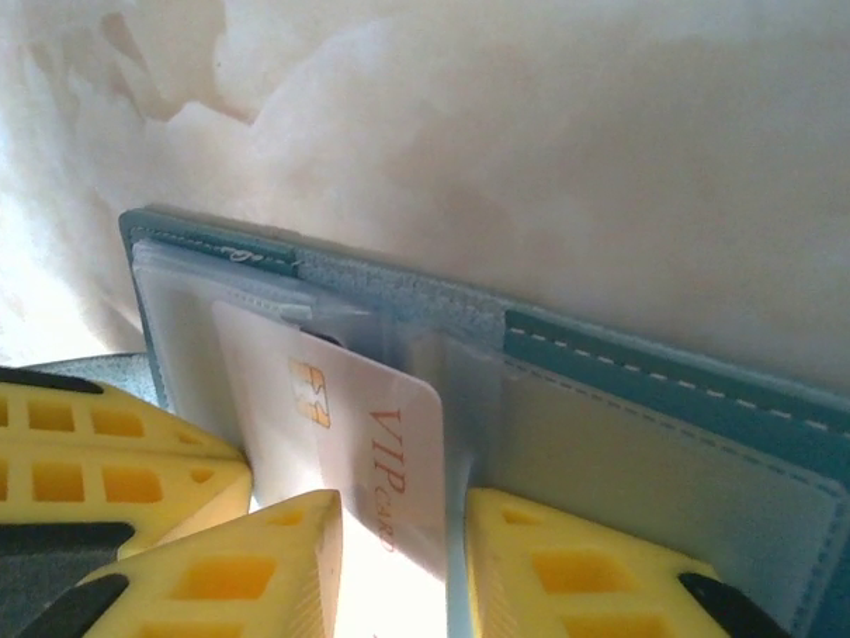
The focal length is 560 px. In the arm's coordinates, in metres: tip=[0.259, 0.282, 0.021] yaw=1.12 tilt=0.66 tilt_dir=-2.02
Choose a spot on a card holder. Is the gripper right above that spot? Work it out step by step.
Card holder: at (707, 458)
Where the gripper would land: (404, 514)
Offset right in the image ≈ 0.039 m
Offset up in the image ≈ 0.027 m
Image right, in the arm's axes = (cos(yaw), sin(yaw)) = (cos(1.12), sin(1.12)) = (0.436, 0.900)
Image up, in the arm's axes = (-sin(yaw), cos(yaw)) = (-0.900, 0.436)
Move = offset right × image right + offset up × image up = 0.039 × (0.436, 0.900) + 0.027 × (-0.900, 0.436) = (-0.007, 0.047) m
Target = tip + move = (0.259, 0.282) + (-0.007, 0.047) = (0.252, 0.329) m
Distance to move = √((-0.007)² + 0.047²) = 0.048 m
Lined up (within 0.02 m)? 0.048 ≥ 0.02, so no
